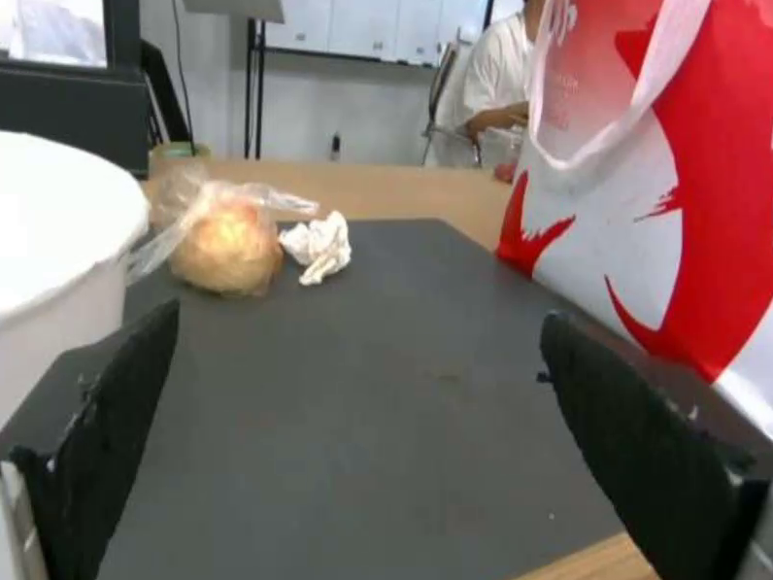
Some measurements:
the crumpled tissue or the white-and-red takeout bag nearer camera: the white-and-red takeout bag
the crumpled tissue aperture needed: 53 mm
